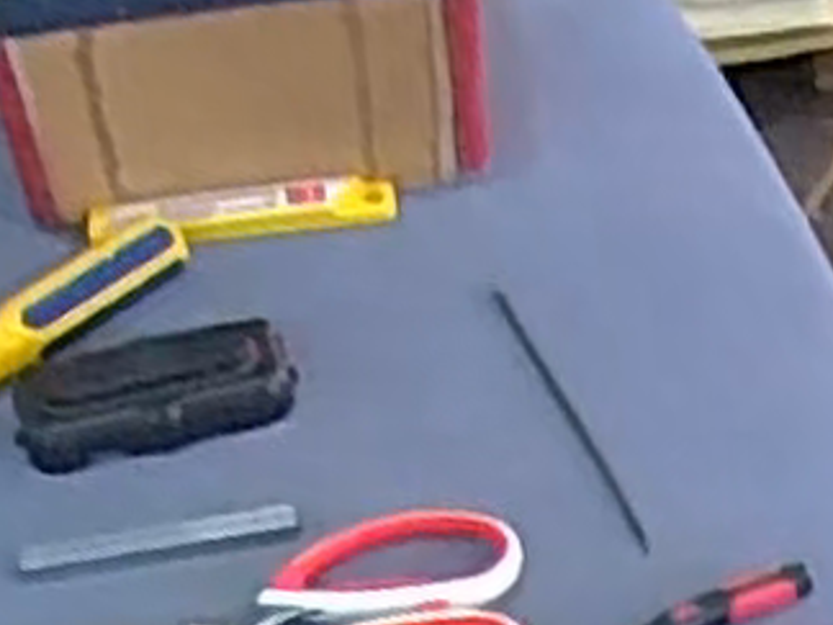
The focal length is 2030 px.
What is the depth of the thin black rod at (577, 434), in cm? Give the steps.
Edge pixels: (495, 288), (649, 548)
True span ≈ 12.2 cm
Span in the image = √((649 - 495)² + (548 - 288)²) = 302 px
Distance = focal length × true span / span in the image = 2030 × 12.2 / 302 = 82.0 cm
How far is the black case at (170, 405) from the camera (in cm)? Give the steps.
Edge pixels: (15, 423), (294, 366)
True span ≈ 11.5 cm
Span in the image = √((294 - 15)² + (423 - 366)²) = 285 px
Distance = focal length × true span / span in the image = 2030 × 11.5 / 285 = 81.9 cm
